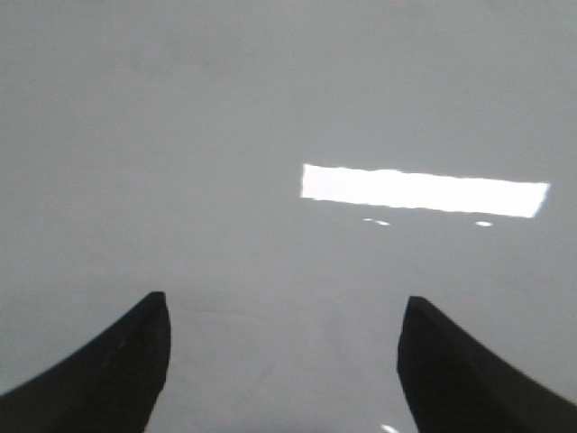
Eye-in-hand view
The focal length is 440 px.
Give me the range from the camera to the bare whiteboard at (226,134).
~20.0 centimeters
Which sits in front relative to the camera, the spot at pixel (551,35) or the spot at pixel (526,270)?
The spot at pixel (526,270)
What is the distance between the bare whiteboard at (226,134) and the spot at pixel (526,270), measured point to point?
~14.5 centimeters
Report the point-to-point distance between the spot at pixel (551,35) and the spot at pixel (249,133).
~16.9 centimeters
What depth would a depth sensor at the camera report for the spot at pixel (204,271)?
~17.9 centimeters
please estimate depth for the spot at pixel (54,117)
~19.3 centimeters
What is the distance between the camera and the spot at pixel (249,133)?
~20.2 centimeters
Depth estimate for the spot at pixel (109,98), please.
~19.9 centimeters
